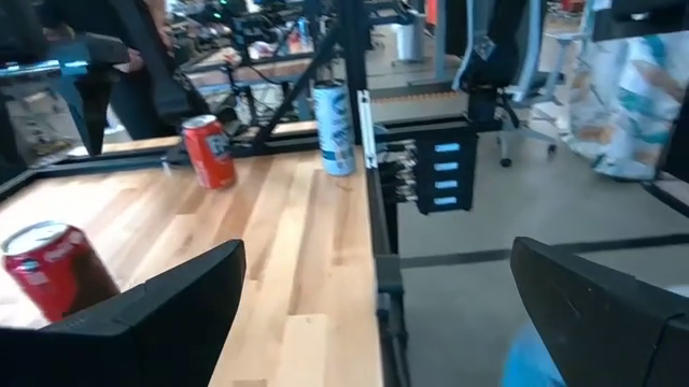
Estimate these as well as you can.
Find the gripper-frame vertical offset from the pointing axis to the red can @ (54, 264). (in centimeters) Down 11.4 cm.
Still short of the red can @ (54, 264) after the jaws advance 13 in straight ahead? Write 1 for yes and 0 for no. 0
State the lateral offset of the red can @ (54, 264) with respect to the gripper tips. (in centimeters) Left 28.3 cm.
